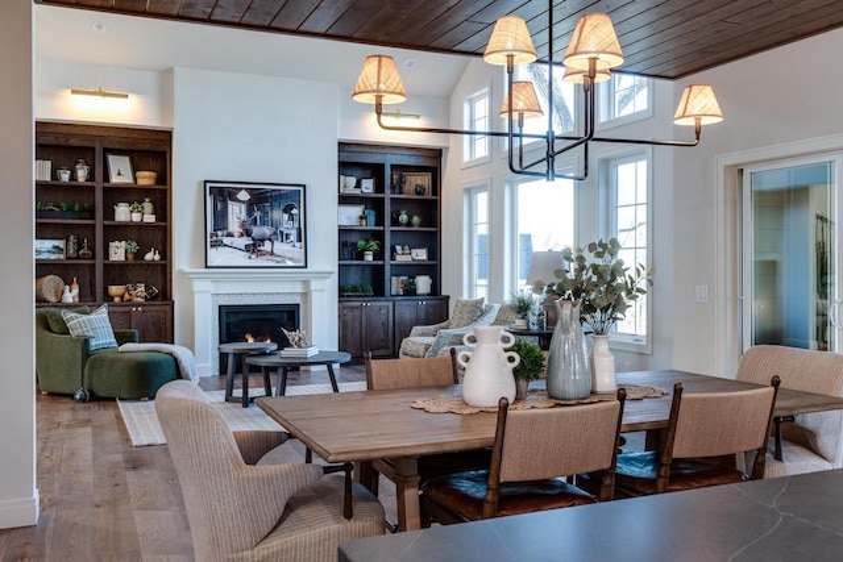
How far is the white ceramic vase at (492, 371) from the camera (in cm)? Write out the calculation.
Edge pixels: (487, 325), (487, 408)
True span ~ 28.8 cm
Span in the image = 408 - 325 = 83 px
Focal length ~ 750 px
Distance from the camera = focal length * true span / span in the image = 750 * 28.8 / 83 = 260.2 cm
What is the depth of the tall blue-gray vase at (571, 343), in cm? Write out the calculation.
Edge pixels: (569, 300), (569, 400)
True span ~ 35.8 cm
Span in the image = 400 - 300 = 100 px
Distance from the camera = focal length * true span / span in the image = 750 * 35.8 / 100 = 268.5 cm
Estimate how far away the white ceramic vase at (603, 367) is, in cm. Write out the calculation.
Edge pixels: (601, 334), (605, 393)
True span ~ 23.0 cm
Span in the image = sqrt((605 - 601)**2 + (393 - 334)**2) = 59 px
Distance from the camera = focal length * true span / span in the image = 750 * 23.0 / 59 = 292.4 cm
